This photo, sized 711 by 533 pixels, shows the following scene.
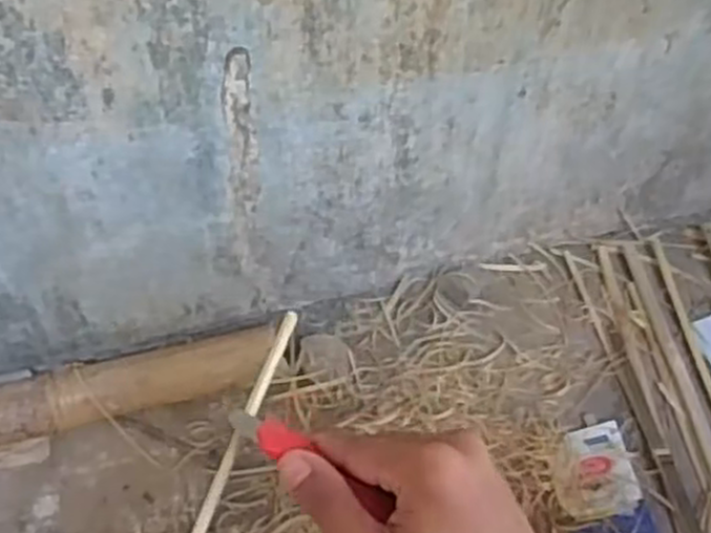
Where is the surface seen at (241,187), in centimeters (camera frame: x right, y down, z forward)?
(-11.4, -8.0, 83.0)

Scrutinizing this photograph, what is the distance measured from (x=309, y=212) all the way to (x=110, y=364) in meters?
0.264

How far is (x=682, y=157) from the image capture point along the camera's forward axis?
3.306 feet

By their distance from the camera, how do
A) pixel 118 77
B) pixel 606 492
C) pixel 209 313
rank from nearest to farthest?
1. pixel 118 77
2. pixel 606 492
3. pixel 209 313

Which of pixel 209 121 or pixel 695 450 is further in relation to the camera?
pixel 695 450

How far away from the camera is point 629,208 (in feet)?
3.470

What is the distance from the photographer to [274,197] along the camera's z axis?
85.5 centimetres

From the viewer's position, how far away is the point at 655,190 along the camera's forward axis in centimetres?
104.1

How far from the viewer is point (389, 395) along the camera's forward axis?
0.921 meters

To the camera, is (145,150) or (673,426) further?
(673,426)

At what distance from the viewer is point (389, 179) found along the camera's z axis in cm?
88.3

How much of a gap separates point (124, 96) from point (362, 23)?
0.215 m

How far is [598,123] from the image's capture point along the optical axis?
0.911 m

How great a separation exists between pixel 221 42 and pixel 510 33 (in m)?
0.277

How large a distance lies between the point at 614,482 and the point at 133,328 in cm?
55.7

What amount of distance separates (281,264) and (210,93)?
265 millimetres

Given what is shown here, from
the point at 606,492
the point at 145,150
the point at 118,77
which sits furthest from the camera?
the point at 606,492

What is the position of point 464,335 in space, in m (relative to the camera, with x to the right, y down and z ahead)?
(0.131, 0.082, 0.977)

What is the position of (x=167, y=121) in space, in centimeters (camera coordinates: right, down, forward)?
(-16.8, -13.1, 74.5)

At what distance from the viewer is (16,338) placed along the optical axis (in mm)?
912

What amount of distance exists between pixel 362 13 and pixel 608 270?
51.8 cm

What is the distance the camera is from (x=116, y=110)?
0.721m
